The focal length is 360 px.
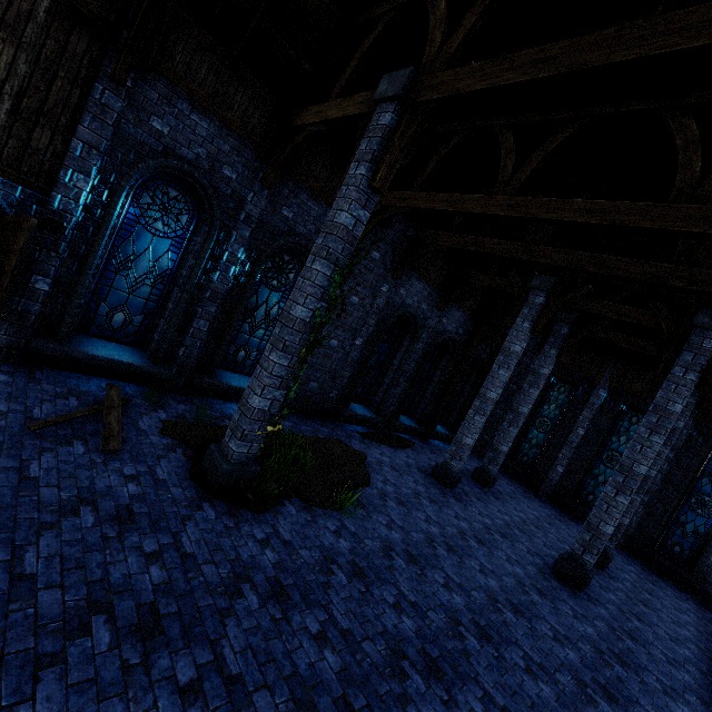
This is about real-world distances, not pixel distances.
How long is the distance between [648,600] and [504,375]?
7.36 m

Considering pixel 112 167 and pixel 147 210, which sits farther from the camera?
pixel 147 210

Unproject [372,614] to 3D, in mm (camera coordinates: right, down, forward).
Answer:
(216, 3457, 4758)

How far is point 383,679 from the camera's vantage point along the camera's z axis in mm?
3932

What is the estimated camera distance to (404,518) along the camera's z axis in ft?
25.8

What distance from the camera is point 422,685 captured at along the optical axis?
13.4ft

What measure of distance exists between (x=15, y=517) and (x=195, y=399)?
5089 mm

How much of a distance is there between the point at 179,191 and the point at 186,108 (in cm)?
155

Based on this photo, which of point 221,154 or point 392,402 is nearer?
point 221,154

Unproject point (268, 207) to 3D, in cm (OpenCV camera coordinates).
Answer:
(-208, -353, 846)

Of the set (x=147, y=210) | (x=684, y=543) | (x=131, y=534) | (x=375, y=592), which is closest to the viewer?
(x=131, y=534)

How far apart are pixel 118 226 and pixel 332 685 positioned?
7.91 metres

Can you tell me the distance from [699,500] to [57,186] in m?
21.1

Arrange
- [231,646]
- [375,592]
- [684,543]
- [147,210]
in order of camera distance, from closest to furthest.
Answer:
1. [231,646]
2. [375,592]
3. [147,210]
4. [684,543]

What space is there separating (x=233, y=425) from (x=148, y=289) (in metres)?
4.18

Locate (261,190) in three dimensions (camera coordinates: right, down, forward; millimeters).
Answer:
(-2156, -3789, 8164)

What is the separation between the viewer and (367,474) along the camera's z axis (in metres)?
9.25

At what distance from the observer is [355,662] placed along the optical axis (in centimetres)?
397

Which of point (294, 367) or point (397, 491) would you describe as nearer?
point (294, 367)

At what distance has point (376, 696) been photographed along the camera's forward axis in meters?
3.70

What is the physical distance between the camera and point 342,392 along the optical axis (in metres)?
12.3

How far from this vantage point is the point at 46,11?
5.41 metres

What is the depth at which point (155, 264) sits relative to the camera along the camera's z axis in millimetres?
7789
